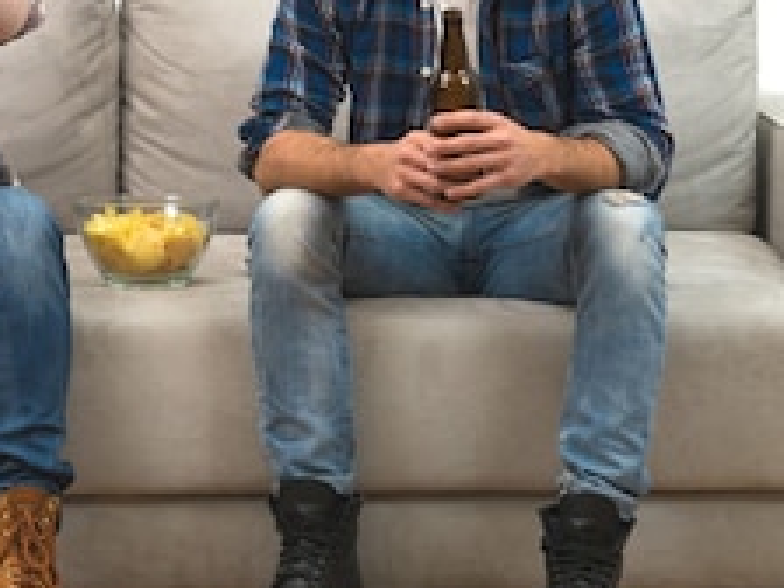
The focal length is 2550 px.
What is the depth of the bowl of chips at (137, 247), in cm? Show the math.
Edges: (79, 235), (212, 235)
Real span ≈ 16.9 cm
Span in pixels = 212 - 79 = 133 px
Depth = focal length × real span / span in pixels = 2550 × 16.9 / 133 = 324.0 cm
